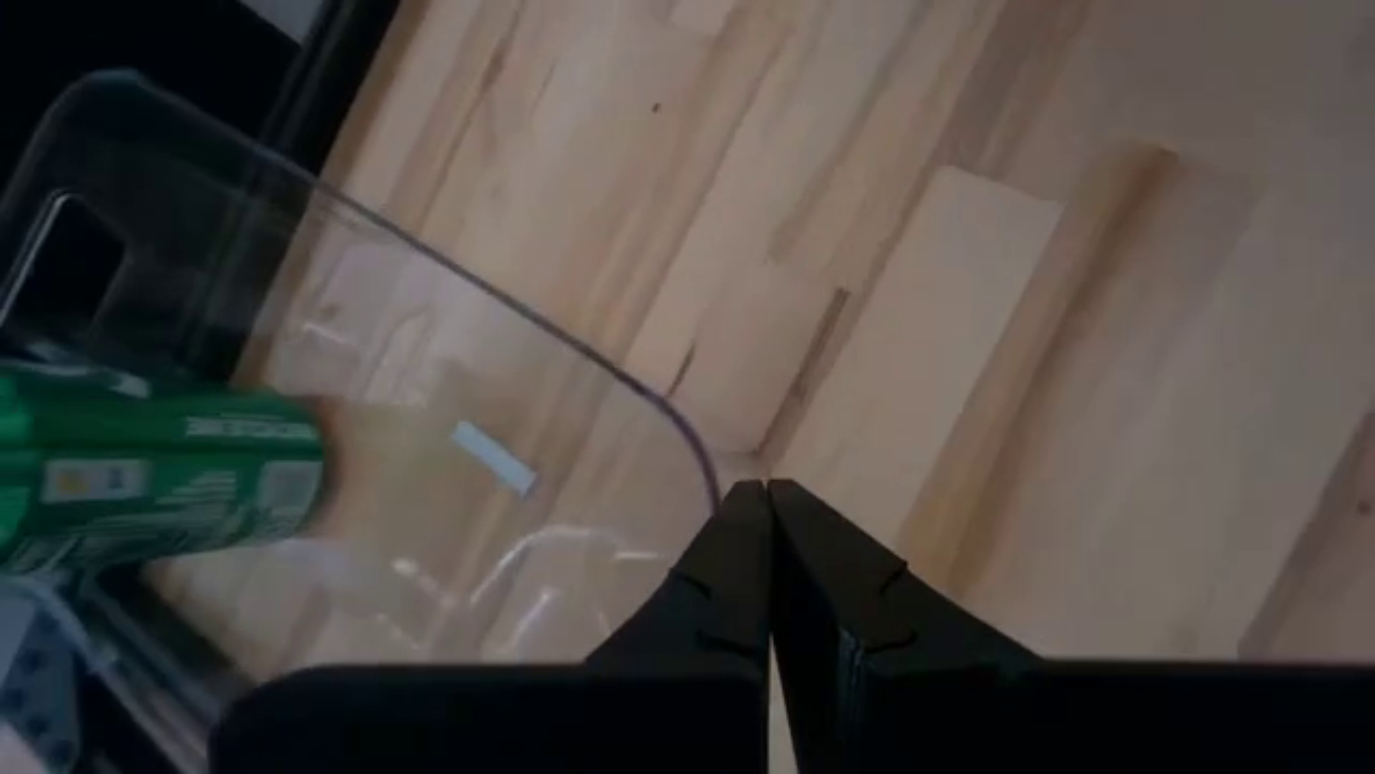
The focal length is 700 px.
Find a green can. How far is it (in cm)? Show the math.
Location: (151, 471)
Edge pixels: (163, 388), (163, 555)
Size in pixels = 555 - 388 = 167 px
Physical size ≈ 5.8 cm
Depth = focal length · physical size / size in pixels = 700 · 5.8 / 167 = 24.3 cm
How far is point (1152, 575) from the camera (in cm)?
20.1
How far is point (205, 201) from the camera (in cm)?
31.7
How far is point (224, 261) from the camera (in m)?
0.318
